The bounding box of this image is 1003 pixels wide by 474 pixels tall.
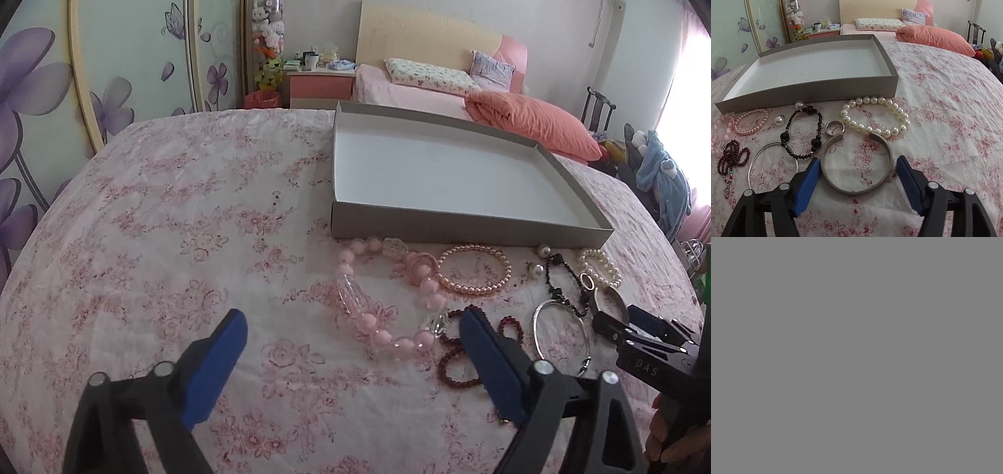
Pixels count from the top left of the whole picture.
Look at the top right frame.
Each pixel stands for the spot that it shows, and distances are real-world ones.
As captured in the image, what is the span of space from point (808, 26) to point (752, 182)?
2290 millimetres

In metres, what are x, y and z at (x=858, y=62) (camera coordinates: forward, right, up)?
(0.246, 0.002, 0.108)

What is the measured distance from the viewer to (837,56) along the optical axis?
0.270 m

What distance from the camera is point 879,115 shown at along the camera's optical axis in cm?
16.0

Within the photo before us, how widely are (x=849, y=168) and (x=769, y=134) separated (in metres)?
0.110

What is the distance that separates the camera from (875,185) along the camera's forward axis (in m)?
0.106

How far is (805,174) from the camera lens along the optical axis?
8.7 centimetres

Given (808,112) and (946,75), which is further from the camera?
(946,75)

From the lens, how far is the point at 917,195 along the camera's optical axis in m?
0.066

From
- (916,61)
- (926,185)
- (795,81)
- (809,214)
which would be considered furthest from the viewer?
(916,61)

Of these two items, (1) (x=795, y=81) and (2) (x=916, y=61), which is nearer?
(1) (x=795, y=81)

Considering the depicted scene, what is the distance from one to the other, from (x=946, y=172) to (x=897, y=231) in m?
0.075

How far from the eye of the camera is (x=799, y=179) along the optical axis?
0.262 feet

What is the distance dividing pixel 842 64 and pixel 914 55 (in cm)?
17.7

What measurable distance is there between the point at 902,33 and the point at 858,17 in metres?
0.949

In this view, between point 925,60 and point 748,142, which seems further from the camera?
point 925,60

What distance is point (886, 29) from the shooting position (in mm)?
1416

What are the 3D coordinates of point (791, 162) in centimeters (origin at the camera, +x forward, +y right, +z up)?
(12.3, -6.7, -4.4)

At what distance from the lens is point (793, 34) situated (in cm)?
165.1

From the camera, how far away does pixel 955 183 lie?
0.326 feet

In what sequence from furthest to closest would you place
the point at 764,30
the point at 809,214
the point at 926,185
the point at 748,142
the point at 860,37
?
the point at 764,30 → the point at 860,37 → the point at 748,142 → the point at 809,214 → the point at 926,185

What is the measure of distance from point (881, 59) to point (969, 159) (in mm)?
209

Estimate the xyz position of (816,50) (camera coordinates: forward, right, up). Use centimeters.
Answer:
(29.7, -10.0, 16.8)
